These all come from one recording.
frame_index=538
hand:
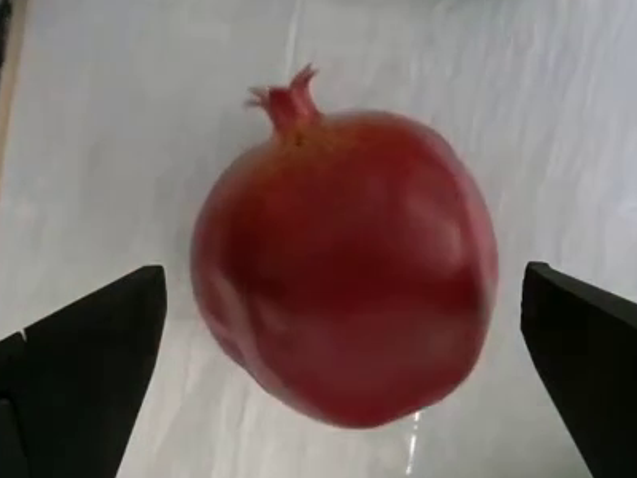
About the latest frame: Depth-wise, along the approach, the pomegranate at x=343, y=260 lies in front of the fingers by 0.7 cm.
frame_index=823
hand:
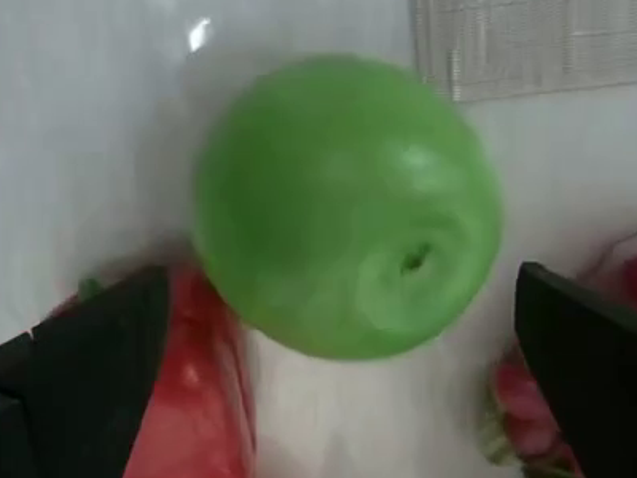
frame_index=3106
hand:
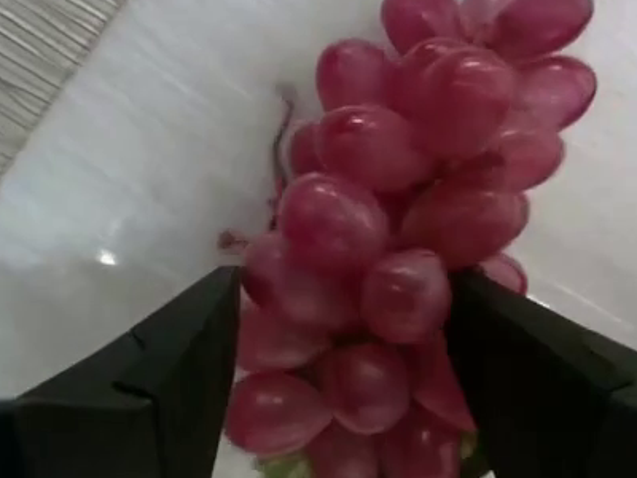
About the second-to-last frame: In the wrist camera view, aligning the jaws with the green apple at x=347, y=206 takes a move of 0.2 cm to the left and 1.9 cm up.
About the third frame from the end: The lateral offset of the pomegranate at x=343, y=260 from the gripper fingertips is 0.2 cm to the left.
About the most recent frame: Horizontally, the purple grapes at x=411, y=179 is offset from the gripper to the right.
